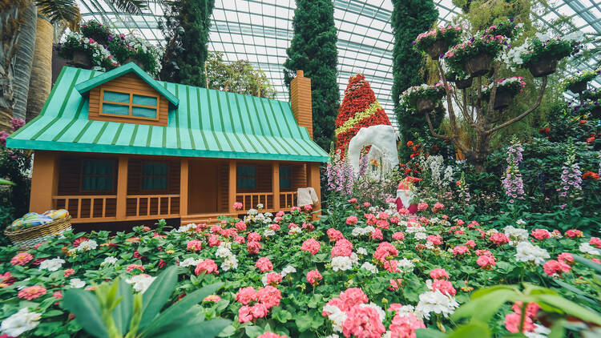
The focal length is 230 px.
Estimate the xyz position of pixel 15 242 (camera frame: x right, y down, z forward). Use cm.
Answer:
(-402, 103, 320)

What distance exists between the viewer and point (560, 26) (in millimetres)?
7328

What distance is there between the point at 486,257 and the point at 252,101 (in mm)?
7387

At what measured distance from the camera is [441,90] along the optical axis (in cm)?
546

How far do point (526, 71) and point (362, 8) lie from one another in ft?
44.2

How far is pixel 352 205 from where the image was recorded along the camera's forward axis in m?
4.04

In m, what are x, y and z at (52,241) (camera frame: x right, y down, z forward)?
(-2.70, 0.79, 2.47)

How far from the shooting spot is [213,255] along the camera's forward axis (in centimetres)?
237

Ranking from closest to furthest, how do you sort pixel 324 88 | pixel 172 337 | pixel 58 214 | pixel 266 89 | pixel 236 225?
pixel 172 337
pixel 236 225
pixel 58 214
pixel 324 88
pixel 266 89

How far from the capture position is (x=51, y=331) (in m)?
1.26

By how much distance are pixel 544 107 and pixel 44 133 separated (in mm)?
11968

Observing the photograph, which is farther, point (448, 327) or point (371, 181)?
point (371, 181)

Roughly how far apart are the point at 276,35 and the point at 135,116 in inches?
613

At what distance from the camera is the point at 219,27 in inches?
662

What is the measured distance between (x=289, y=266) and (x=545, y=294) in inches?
64.2

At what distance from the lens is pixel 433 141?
768cm

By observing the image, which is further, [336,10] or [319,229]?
[336,10]

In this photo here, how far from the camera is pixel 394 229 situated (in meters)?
3.09

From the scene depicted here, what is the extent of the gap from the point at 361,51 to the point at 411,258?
2144 cm

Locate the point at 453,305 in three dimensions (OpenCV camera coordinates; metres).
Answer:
(0.86, 0.76, 1.27)

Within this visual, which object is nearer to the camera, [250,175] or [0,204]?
[0,204]

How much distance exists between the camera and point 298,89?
798cm

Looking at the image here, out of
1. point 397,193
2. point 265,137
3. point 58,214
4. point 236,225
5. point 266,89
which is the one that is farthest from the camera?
point 266,89
